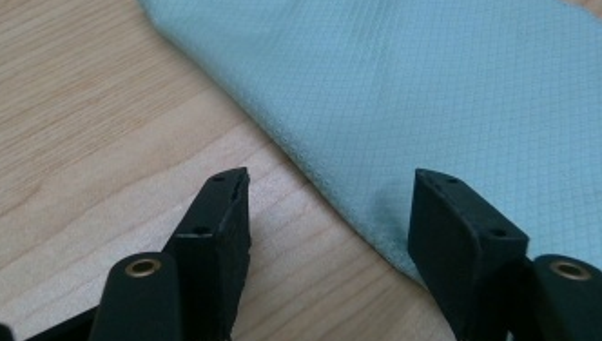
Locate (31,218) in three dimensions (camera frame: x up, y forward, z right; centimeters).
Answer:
(-1.4, 11.1, -7.8)

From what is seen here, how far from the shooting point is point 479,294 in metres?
0.069

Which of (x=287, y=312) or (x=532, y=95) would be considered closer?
(x=287, y=312)

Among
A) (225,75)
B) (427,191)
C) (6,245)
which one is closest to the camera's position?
(427,191)

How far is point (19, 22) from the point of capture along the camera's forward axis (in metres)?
0.147

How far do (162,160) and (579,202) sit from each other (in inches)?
4.95

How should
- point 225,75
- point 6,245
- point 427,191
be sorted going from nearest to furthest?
point 427,191 → point 6,245 → point 225,75

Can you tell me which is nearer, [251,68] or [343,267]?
[343,267]

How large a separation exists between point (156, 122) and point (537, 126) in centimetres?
12.4

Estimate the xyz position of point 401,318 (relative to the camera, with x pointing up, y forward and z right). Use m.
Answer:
(-0.038, 0.101, 0.026)

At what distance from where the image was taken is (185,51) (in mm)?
139

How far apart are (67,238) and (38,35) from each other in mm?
84

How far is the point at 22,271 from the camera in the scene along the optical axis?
104 millimetres

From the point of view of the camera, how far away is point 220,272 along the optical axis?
6.9 cm

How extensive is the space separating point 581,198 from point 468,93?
4.7 cm

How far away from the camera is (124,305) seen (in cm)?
5.6

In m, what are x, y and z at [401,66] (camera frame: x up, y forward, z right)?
(0.037, 0.140, 0.035)

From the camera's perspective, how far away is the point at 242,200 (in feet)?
0.283

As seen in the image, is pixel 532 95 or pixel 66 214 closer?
pixel 66 214

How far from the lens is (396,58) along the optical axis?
142 millimetres

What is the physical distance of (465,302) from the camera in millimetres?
72

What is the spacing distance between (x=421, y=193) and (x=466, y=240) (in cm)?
1.9
